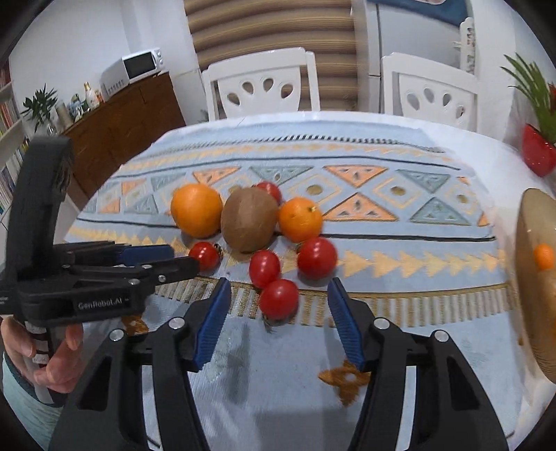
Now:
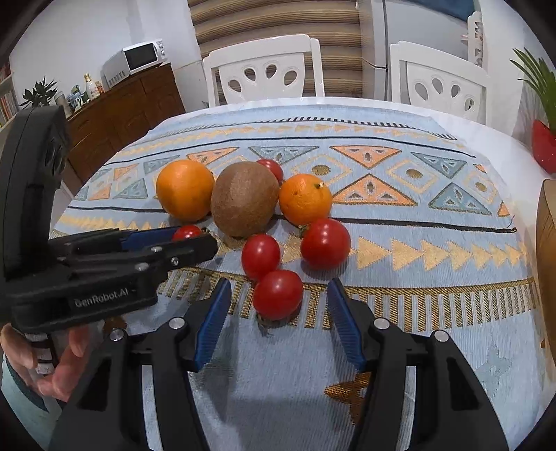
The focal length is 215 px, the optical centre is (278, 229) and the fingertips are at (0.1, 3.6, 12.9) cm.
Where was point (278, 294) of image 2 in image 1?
[279, 298]
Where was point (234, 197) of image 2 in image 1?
[242, 219]
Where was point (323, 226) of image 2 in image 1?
[315, 243]
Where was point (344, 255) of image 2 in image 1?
[332, 266]
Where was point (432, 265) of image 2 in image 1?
[409, 273]
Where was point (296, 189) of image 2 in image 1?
[293, 212]
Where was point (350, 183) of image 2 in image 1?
[340, 201]
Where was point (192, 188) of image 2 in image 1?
[204, 210]
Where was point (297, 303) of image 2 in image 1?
[295, 306]
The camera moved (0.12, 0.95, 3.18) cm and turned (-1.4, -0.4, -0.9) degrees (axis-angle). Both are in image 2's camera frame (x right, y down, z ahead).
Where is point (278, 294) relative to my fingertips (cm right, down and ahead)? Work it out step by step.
In image 1: (279, 298)
Lens distortion: small
Without the rotation = (279, 298) rotated by (1.4, 0.4, 0.9) degrees = (279, 292)
Parallax in y = 292 - 294 = -2 px, too small to triangulate
Depth ≈ 11.2 cm
Right of the camera = (x - centre x) · depth / focal length = (278 - 278) · 11.2 / 215 = 0.0 cm
Down from the camera = (y - centre y) · depth / focal length = (294 - 229) · 11.2 / 215 = 3.4 cm
Offset = (right, down, depth) - fingertips = (0.0, 3.4, 11.2) - (0.1, 3.6, 12.9) = (-0.1, -0.2, -1.7) cm
Would the fingertips close on that exact spot? yes
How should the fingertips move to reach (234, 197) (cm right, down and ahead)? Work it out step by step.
In image 1: (242, 219)
Lens distortion: too large to triangulate
Depth ≈ 14.6 cm
Right of the camera = (x - centre x) · depth / focal length = (234 - 278) · 14.6 / 215 = -3.0 cm
Down from the camera = (y - centre y) · depth / focal length = (197 - 229) · 14.6 / 215 = -2.2 cm
Offset = (right, down, depth) - fingertips = (-3.0, -2.2, 14.6) - (0.1, 3.6, 12.9) = (-3.1, -5.8, 1.7) cm
Would the fingertips close on that exact spot? no
